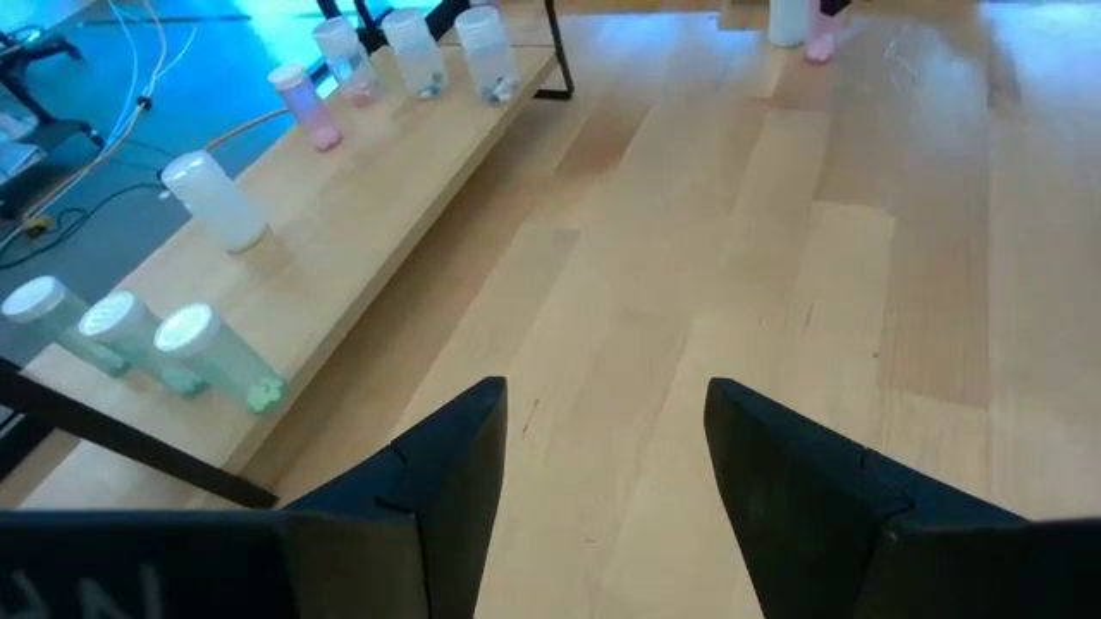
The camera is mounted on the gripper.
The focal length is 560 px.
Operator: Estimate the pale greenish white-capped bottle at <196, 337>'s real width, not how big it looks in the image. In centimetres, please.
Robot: 2.5 cm
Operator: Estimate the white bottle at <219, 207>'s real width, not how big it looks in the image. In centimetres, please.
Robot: 3.4 cm
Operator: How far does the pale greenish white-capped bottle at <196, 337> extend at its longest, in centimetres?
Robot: 6.8 cm
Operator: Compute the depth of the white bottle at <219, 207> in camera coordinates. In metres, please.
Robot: 0.362 m
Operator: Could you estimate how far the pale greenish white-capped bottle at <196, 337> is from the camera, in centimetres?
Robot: 24.2 cm
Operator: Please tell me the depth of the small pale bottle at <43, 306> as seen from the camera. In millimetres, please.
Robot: 289 mm
